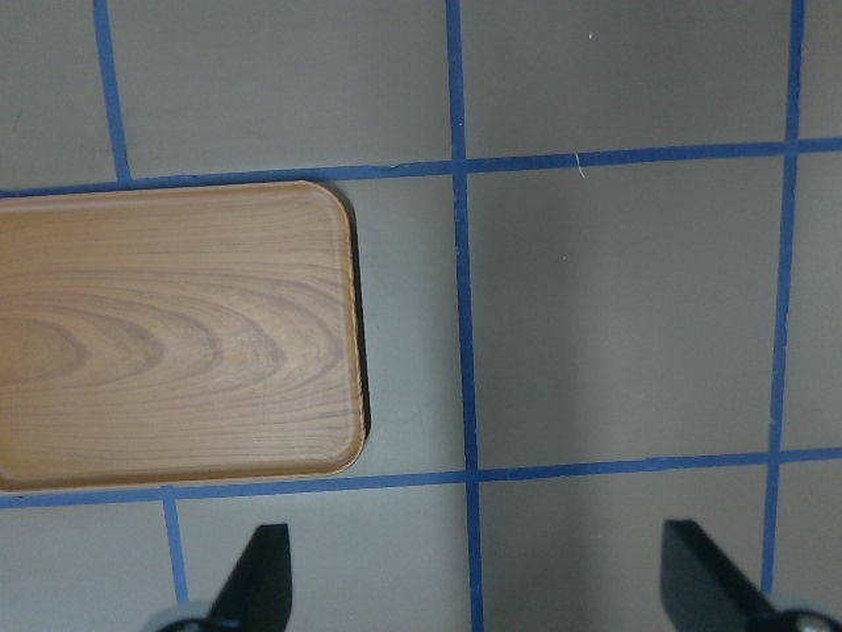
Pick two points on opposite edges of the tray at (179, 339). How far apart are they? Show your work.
Physical size ≈ 22.4 cm
Edges: (167, 190), (184, 481)
Size in pixels = √((184 − 167)² + (481 − 190)²) = 291 px
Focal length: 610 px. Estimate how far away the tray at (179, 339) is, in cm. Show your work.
Depth = focal length × physical size ÷ size in pixels = 610 × 22.4 ÷ 291 = 47.0 cm
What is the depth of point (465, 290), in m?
0.456
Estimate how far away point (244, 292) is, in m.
0.452
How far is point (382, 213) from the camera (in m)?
0.445
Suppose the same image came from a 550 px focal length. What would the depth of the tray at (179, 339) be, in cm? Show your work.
Depth = focal length × physical size ÷ size in pixels = 550 × 22.4 ÷ 291 = 42.3 cm
